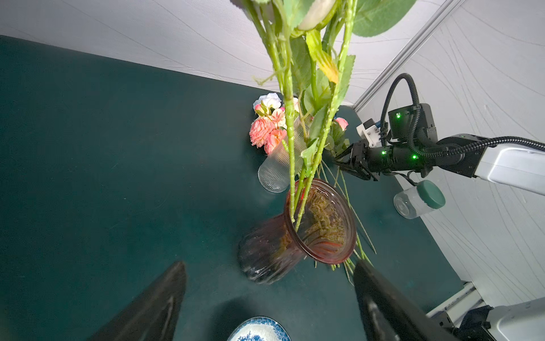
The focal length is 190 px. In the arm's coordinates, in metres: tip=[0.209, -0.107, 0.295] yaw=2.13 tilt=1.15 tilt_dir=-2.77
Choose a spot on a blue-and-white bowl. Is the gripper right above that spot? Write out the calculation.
Blue-and-white bowl: pixel (260, 328)
Going straight down, the gripper lands at: (201, 304)
Gap right in the picture ≈ 0.089 m
Gap up in the picture ≈ -0.029 m
Picture right, in the arm's axes = (cos(yaw), sin(yaw)) = (cos(2.13), sin(2.13)) = (-0.531, 0.848)
Picture up, in the arm's axes = (-sin(yaw), cos(yaw)) = (-0.848, -0.531)
Move = gap right * picture right + gap up * picture up = 0.089 * (-0.531, 0.848) + (-0.029) * (-0.848, -0.531) = (-0.023, 0.091) m
Goal = tip + move = (0.209, -0.107) + (-0.023, 0.091) = (0.186, -0.016) m
Length of the move = sqrt((-0.023)^2 + 0.091^2) = 0.094 m
Lined up (within 0.02 m)? 0.094 >= 0.02, so no
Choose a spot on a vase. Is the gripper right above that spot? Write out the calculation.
Vase: pixel (273, 247)
Going straight down, the gripper lands at: (201, 304)
Gap right in the picture ≈ 0.073 m
Gap up in the picture ≈ 0.058 m
Picture right, in the arm's axes = (cos(yaw), sin(yaw)) = (cos(2.13), sin(2.13)) = (-0.531, 0.848)
Picture up, in the arm's axes = (-sin(yaw), cos(yaw)) = (-0.848, -0.531)
Move = gap right * picture right + gap up * picture up = 0.073 * (-0.531, 0.848) + 0.058 * (-0.848, -0.531) = (-0.088, 0.031) m
Goal = tip + move = (0.209, -0.107) + (-0.088, 0.031) = (0.121, -0.076) m
Length of the move = sqrt((-0.088)^2 + 0.031^2) = 0.093 m
Lined up (within 0.02 m)? 0.093 >= 0.02, so no
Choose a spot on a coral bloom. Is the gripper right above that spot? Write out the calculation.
Coral bloom: pixel (262, 126)
Going straight down, the gripper lands at: (201, 304)
Gap right in the picture ≈ 0.068 m
Gap up in the picture ≈ 0.342 m
Picture right, in the arm's axes = (cos(yaw), sin(yaw)) = (cos(2.13), sin(2.13)) = (-0.531, 0.848)
Picture up, in the arm's axes = (-sin(yaw), cos(yaw)) = (-0.848, -0.531)
Move = gap right * picture right + gap up * picture up = 0.068 * (-0.531, 0.848) + 0.342 * (-0.848, -0.531) = (-0.326, -0.124) m
Goal = tip + move = (0.209, -0.107) + (-0.326, -0.124) = (-0.117, -0.231) m
Length of the move = sqrt((-0.326)^2 + (-0.124)^2) = 0.349 m
Lined up (within 0.02 m)? 0.349 >= 0.02, so no
